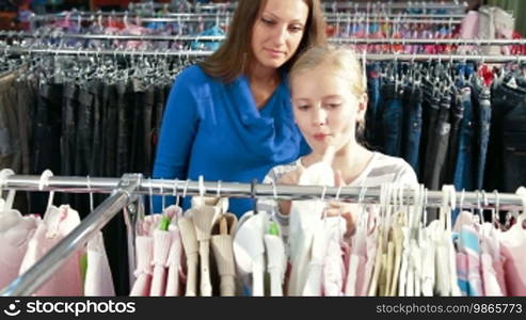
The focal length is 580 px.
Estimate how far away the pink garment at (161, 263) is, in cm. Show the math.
Endpoints: (163, 230), (158, 296)
True size: about 9.5 cm
Size in the image = sqrt((163 - 158)^2 + (296 - 230)^2) = 66 px
Depth = focal length * true size / size in the image = 580 * 9.5 / 66 = 83.5 cm
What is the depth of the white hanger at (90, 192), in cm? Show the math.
Endpoints: (88, 176), (92, 211)
True size: about 5.5 cm
Size in the image = sqrt((92 - 88)^2 + (211 - 176)^2) = 35 px
Depth = focal length * true size / size in the image = 580 * 5.5 / 35 = 91.1 cm
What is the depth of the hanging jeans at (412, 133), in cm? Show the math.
Endpoints: (417, 86), (411, 166)
True size: about 23.1 cm
Size in the image = sqrt((417 - 411)^2 + (166 - 86)^2) = 80 px
Depth = focal length * true size / size in the image = 580 * 23.1 / 80 = 167.5 cm
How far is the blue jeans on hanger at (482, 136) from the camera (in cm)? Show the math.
Endpoints: (484, 83), (481, 189)
True size: about 30.2 cm
Size in the image = sqrt((484 - 481)^2 + (189 - 83)^2) = 106 px
Depth = focal length * true size / size in the image = 580 * 30.2 / 106 = 165.2 cm
